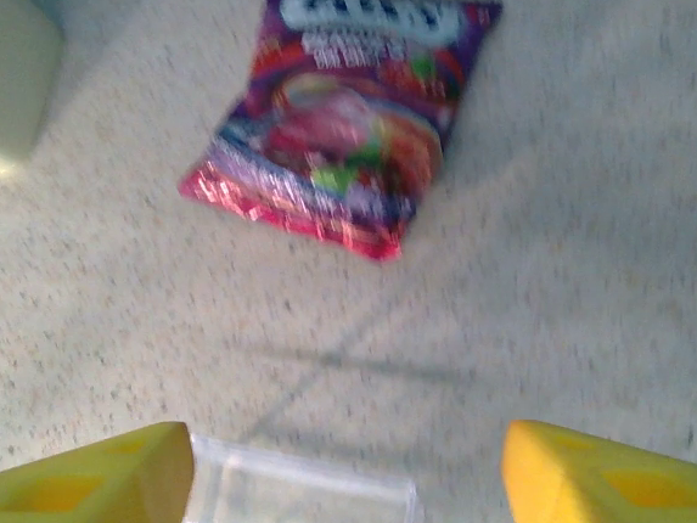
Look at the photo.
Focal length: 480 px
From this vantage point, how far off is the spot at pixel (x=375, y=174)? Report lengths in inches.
8.7 inches
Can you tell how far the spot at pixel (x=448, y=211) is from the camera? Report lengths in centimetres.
24.6 centimetres
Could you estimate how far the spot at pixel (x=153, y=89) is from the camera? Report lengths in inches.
12.0 inches
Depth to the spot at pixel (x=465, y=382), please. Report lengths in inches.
8.9 inches
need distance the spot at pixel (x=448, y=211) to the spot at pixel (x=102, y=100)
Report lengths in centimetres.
23.7 centimetres
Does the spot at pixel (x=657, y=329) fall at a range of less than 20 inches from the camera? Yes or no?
yes
